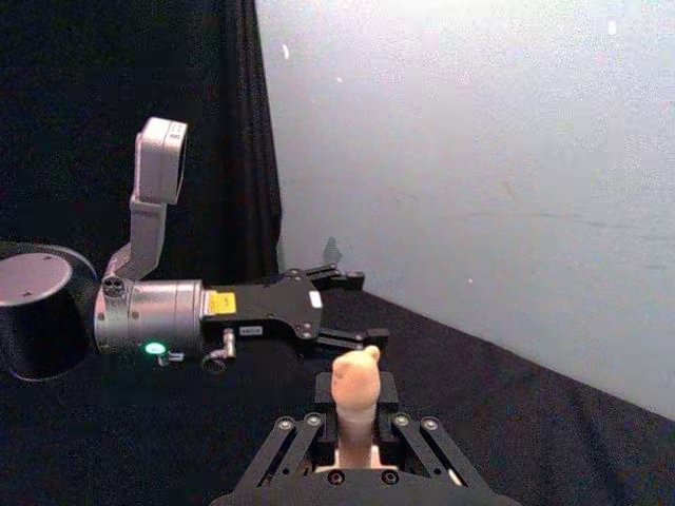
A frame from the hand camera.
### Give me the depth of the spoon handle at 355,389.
13.2 cm

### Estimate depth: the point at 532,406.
41.3 cm

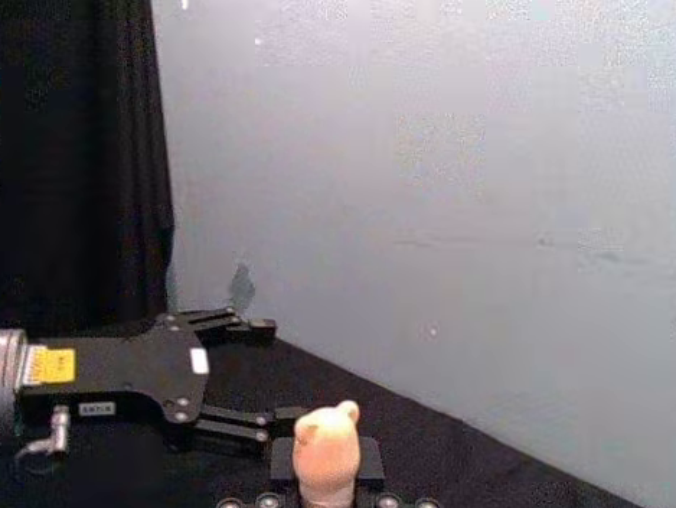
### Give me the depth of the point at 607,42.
40.5 cm

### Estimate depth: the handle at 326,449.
13.1 cm

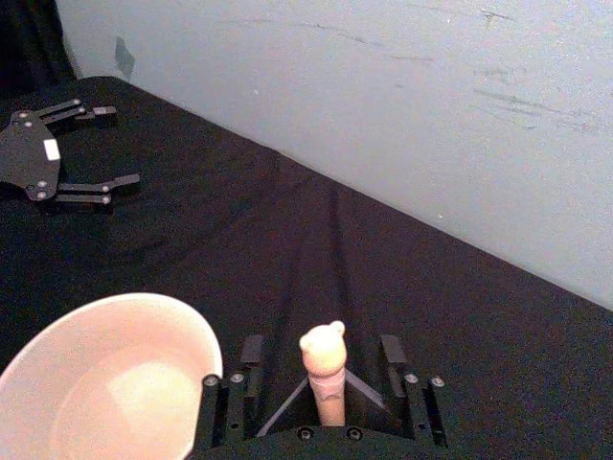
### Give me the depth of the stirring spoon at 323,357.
14.3 cm

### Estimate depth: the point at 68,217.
43.2 cm

